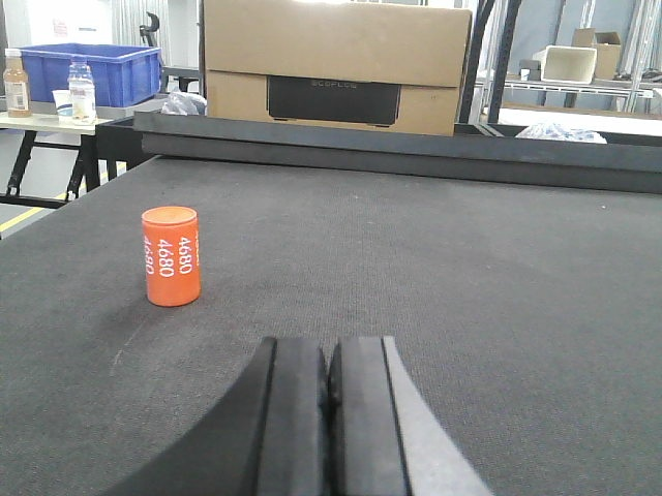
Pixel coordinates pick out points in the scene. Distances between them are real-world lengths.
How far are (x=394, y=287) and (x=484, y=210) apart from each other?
1.053ft

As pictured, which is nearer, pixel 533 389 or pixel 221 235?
pixel 533 389

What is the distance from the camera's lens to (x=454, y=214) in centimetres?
73.0

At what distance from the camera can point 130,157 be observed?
52.00 inches

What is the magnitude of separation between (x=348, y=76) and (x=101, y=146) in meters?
0.749

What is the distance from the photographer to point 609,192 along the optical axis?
34.97 inches

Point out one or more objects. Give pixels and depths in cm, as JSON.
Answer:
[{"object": "blue bin", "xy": [124, 79], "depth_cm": 142.6}]

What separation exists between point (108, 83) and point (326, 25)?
0.791 metres

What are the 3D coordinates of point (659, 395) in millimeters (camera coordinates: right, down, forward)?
(247, 124, 373)

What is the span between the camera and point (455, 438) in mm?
317

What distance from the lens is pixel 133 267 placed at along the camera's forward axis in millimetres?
509

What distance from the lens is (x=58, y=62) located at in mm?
1444

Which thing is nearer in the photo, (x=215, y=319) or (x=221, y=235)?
(x=215, y=319)

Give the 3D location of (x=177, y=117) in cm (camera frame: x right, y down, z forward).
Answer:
(-24.9, -18.9, 90.9)

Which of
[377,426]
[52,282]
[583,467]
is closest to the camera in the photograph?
[377,426]

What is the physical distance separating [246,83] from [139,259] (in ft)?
1.556

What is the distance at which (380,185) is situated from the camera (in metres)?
0.844

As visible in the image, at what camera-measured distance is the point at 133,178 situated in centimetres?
81.9
